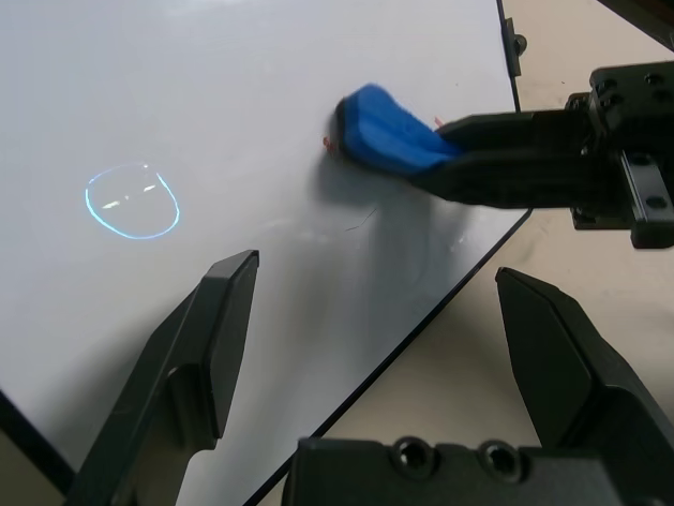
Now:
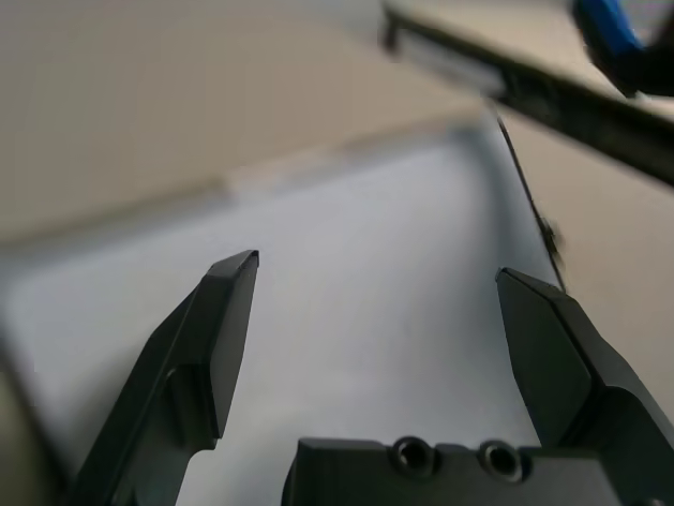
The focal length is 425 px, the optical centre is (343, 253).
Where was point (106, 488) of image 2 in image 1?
on the gripper
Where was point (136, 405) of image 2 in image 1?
on the gripper
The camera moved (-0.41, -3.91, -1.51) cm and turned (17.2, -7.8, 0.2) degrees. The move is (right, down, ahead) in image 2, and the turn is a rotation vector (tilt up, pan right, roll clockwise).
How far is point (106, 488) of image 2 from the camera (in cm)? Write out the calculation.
In image 1: it moves with the camera, so can't triangulate
Estimated depth ≈ 5.8 cm
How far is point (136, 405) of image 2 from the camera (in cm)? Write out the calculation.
In image 1: it moves with the camera, so can't triangulate
Estimated depth ≈ 6.9 cm
